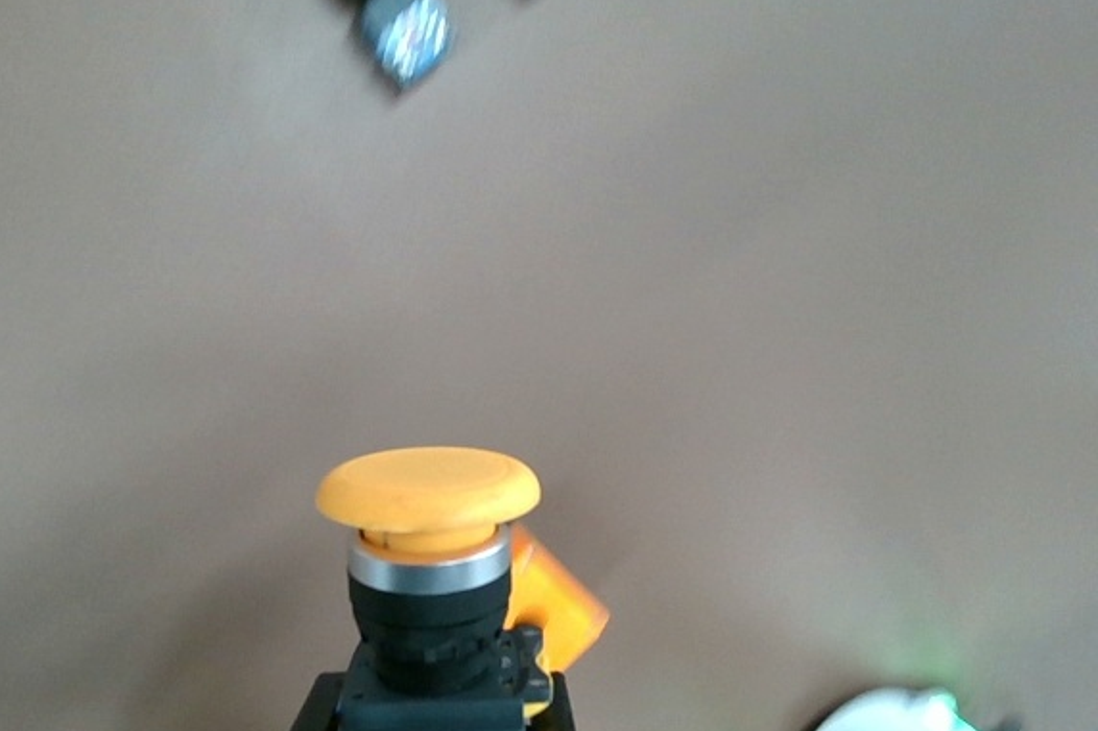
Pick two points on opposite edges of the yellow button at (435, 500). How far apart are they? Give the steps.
Actual size: about 4.0 cm
Opposite edges: (317, 500), (538, 500)
Size in pixels = 538 - 317 = 221 px
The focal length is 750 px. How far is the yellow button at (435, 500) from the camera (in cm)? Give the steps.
Depth = focal length * actual size / size in pixels = 750 * 4.0 / 221 = 13.6 cm
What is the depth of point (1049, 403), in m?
0.598
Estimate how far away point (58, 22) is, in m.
0.345
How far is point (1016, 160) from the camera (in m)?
0.521
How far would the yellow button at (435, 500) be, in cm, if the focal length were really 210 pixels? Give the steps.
Depth = focal length * actual size / size in pixels = 210 * 4.0 / 221 = 3.8 cm
